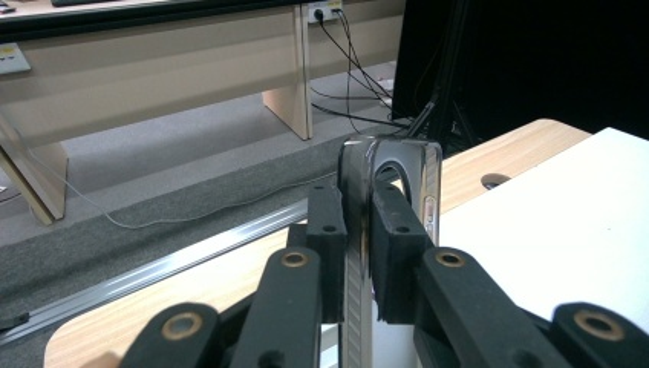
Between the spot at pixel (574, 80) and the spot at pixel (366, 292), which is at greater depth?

The spot at pixel (574, 80) is more distant.

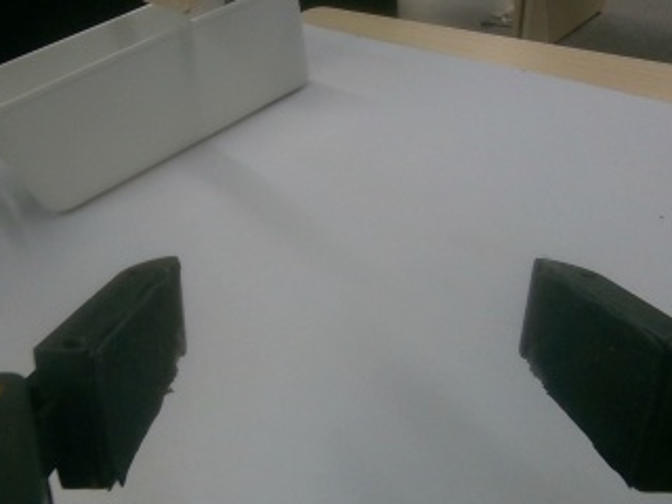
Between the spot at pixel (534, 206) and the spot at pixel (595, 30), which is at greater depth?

The spot at pixel (595, 30) is more distant.

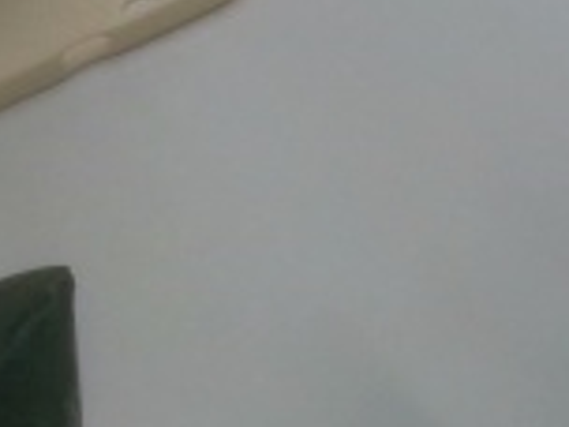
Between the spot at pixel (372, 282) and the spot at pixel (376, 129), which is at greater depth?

The spot at pixel (376, 129) is more distant.

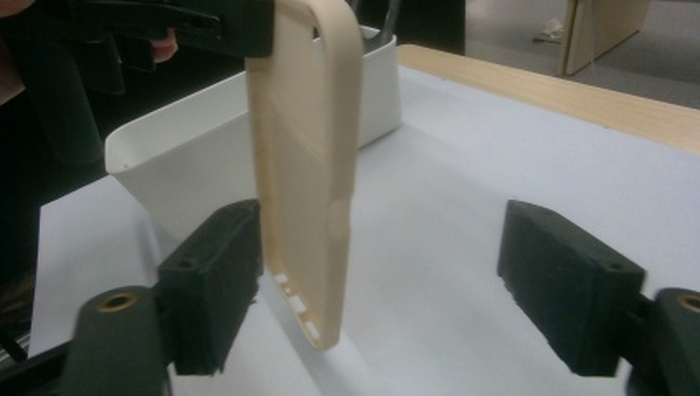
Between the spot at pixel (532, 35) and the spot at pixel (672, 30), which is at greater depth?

The spot at pixel (532, 35) is more distant.

